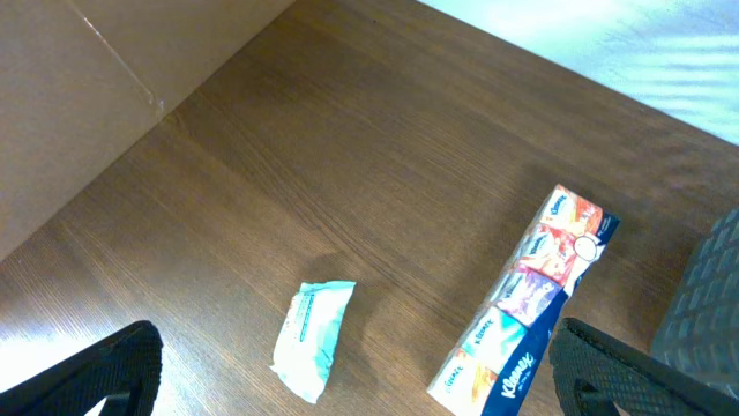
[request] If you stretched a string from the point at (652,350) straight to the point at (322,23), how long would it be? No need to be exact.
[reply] 648 millimetres.
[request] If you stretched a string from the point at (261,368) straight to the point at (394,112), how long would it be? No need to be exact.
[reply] 379 millimetres.
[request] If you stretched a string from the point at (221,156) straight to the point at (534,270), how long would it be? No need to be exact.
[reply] 437 millimetres.
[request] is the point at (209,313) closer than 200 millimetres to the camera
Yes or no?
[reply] No.
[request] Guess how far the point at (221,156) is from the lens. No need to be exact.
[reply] 541 millimetres.
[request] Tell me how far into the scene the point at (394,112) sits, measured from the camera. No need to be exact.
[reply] 549 millimetres.
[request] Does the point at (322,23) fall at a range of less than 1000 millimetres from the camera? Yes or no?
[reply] Yes.
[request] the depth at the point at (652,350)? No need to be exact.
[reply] 390 millimetres.
